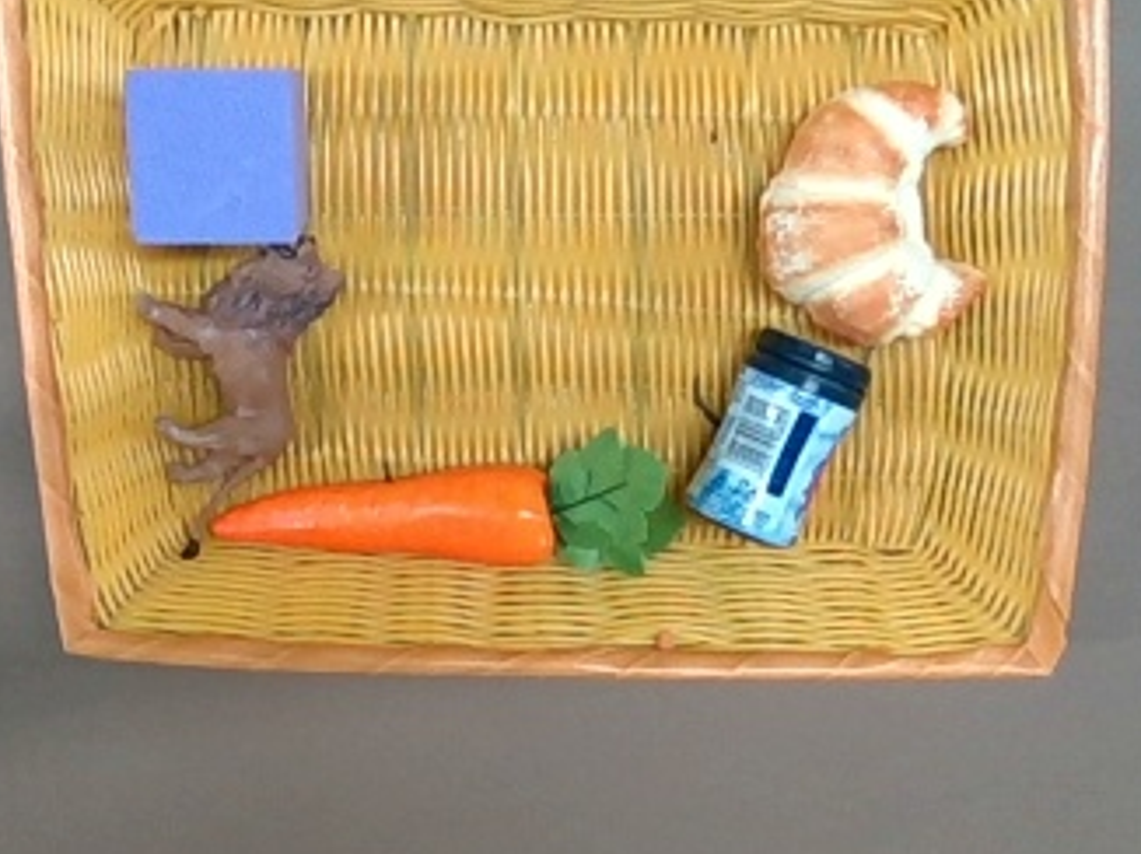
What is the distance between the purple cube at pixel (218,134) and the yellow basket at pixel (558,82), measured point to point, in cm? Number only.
14
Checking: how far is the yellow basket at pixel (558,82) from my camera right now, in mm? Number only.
532
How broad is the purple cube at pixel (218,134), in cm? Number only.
6
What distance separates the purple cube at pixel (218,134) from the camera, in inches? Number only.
19
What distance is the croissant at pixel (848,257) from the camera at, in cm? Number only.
50
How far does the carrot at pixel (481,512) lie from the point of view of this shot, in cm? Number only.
54
